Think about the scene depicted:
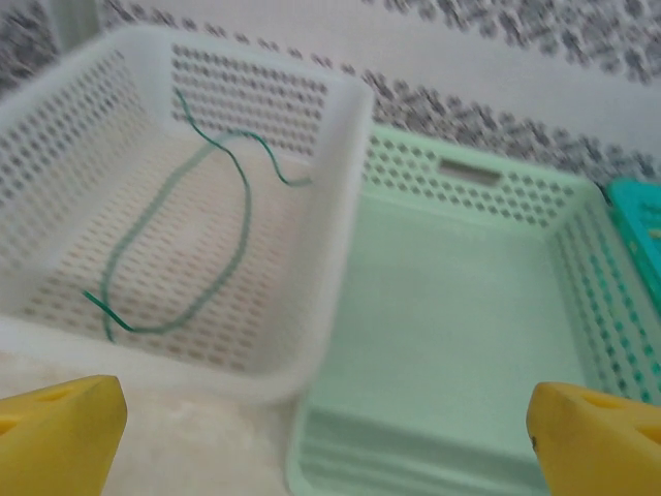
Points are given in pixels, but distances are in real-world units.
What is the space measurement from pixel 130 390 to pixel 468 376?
258mm

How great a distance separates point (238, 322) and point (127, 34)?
1.001ft

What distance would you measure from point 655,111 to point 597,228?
135 millimetres

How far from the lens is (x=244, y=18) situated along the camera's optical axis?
421mm

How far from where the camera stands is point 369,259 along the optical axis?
0.394m

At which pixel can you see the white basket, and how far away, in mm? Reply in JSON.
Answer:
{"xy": [341, 207], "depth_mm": 283}

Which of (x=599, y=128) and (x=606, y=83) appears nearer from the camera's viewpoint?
(x=606, y=83)

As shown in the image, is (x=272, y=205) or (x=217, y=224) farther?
(x=272, y=205)

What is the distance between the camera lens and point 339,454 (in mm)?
276

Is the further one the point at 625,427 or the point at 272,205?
the point at 272,205

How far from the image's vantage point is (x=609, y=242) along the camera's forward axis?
0.361m

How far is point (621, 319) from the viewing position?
32.6 cm

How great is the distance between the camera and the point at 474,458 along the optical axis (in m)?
0.290

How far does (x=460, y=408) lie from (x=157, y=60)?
440 millimetres

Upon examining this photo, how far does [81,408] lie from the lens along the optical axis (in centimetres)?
8.0

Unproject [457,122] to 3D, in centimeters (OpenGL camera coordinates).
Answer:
(14.8, 14.3, -44.8)

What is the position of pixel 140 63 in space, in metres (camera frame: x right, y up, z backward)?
(-0.188, 0.193, -0.414)

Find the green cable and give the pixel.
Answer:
(248, 202)

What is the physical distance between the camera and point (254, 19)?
16.52 inches
